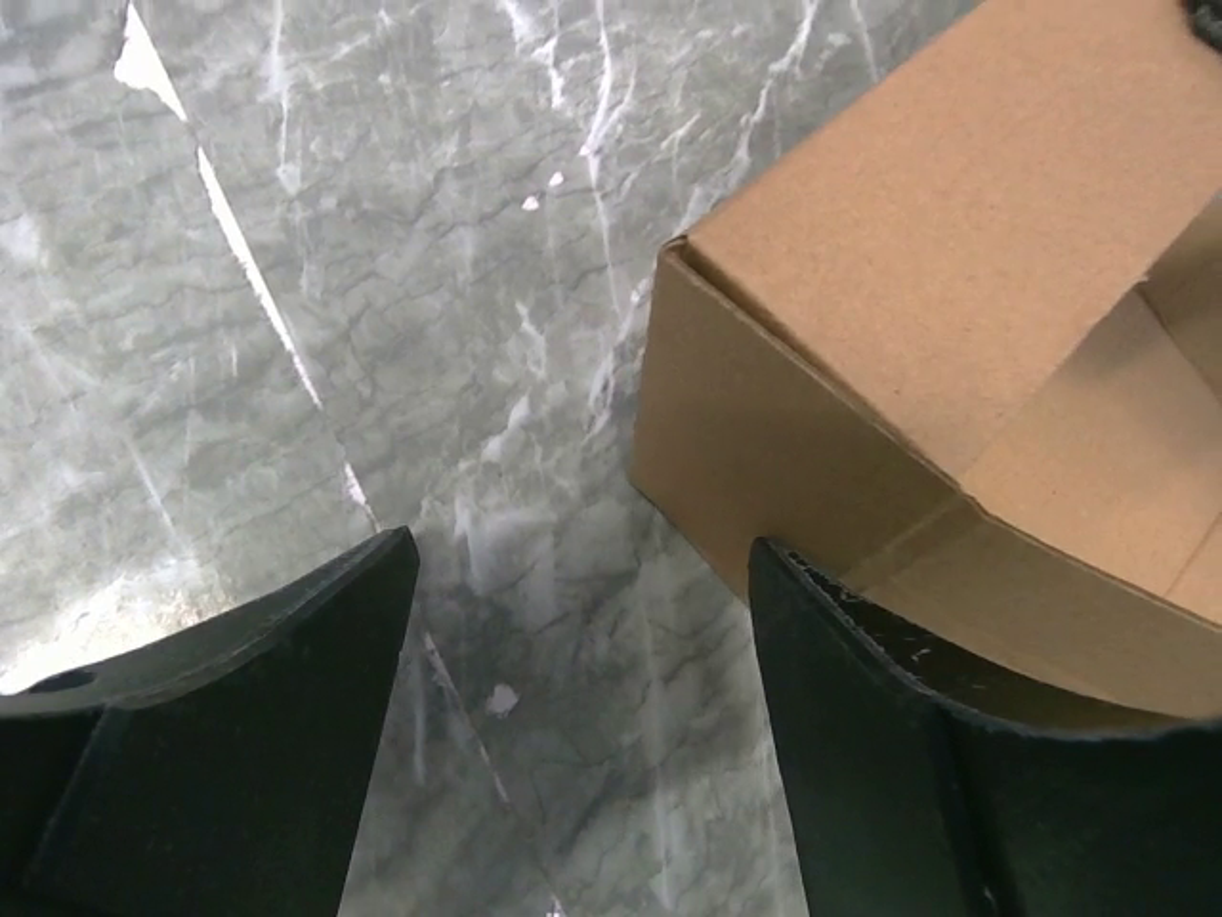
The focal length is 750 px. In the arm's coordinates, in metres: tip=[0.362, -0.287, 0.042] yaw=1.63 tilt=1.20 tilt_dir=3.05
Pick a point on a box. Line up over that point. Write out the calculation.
Box: at (930, 371)
Going straight down, the gripper lands at: (543, 569)
Gap right in the image ~ 0.024 m
Gap up in the image ~ 0.014 m
Image right, in the arm's axes = (cos(yaw), sin(yaw)) = (cos(1.63), sin(1.63)) = (-0.059, 0.998)
Image up, in the arm's axes = (-sin(yaw), cos(yaw)) = (-0.998, -0.059)
Move = gap right * image right + gap up * image up = 0.024 * (-0.059, 0.998) + 0.014 * (-0.998, -0.059) = (-0.015, 0.023) m
Target = tip + move = (0.362, -0.287) + (-0.015, 0.023) = (0.347, -0.264) m
Length of the move = sqrt((-0.015)**2 + 0.023**2) = 0.027 m
Lined up already (within 0.02 m)? 0.027 >= 0.02, so no
